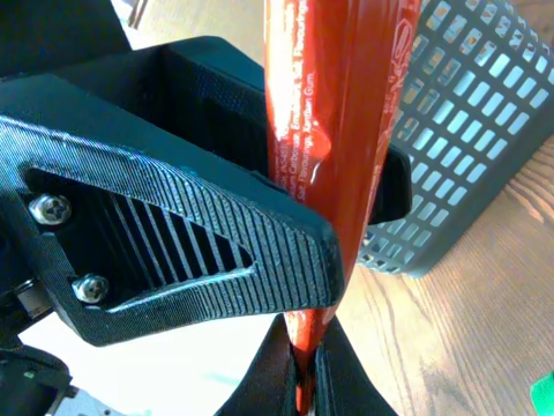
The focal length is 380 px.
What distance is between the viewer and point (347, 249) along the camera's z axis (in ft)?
0.238

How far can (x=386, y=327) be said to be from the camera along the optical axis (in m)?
0.563

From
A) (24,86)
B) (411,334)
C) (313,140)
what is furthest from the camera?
(411,334)

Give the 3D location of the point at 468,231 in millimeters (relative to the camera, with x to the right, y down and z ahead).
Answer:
(260, 32, 493)

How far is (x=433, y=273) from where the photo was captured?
0.520 metres

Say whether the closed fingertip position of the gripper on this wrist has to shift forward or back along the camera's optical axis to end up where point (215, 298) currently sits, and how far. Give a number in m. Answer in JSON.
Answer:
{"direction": "back", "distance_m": 0.017}

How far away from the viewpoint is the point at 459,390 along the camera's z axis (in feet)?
1.279

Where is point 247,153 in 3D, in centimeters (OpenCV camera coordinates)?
(-0.9, -1.6, 11.3)

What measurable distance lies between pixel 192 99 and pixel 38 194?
4.8cm

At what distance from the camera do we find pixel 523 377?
332mm

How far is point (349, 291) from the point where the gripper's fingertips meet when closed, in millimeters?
659

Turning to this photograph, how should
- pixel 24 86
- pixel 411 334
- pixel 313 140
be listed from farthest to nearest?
pixel 411 334
pixel 24 86
pixel 313 140

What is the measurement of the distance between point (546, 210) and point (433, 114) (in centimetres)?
16.3

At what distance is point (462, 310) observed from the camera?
1.439 feet

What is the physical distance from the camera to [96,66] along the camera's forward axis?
0.329ft

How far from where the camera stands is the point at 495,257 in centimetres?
42.9

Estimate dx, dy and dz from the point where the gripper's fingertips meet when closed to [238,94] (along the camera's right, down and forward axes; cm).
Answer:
(-1.6, -6.5, 0.5)

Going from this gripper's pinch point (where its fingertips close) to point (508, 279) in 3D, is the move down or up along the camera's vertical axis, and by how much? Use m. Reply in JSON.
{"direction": "down", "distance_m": 0.044}

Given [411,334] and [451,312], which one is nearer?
[451,312]

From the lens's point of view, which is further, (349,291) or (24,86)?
(349,291)

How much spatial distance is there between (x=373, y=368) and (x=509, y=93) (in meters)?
0.411

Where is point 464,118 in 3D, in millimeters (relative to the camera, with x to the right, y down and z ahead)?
(213, -102, 411)

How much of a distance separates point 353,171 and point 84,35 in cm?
10.6

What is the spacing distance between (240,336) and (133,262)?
1051mm

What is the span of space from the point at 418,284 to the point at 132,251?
0.521m

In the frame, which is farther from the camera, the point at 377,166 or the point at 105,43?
the point at 105,43

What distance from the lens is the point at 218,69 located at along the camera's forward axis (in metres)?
0.102
